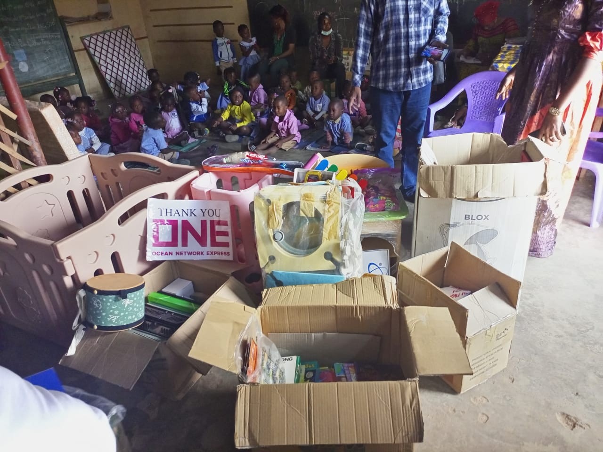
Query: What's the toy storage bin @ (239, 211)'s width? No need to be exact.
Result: I'd say 38 centimeters.
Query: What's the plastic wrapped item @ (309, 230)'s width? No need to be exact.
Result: I'd say 42 centimeters.
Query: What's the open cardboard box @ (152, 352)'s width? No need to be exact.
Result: I'd say 50 centimeters.
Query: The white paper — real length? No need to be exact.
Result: Around 40 centimeters long.
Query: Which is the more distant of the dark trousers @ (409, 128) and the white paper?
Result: The dark trousers is further away.
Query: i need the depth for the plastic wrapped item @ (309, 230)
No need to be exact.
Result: The depth is 250 centimeters.
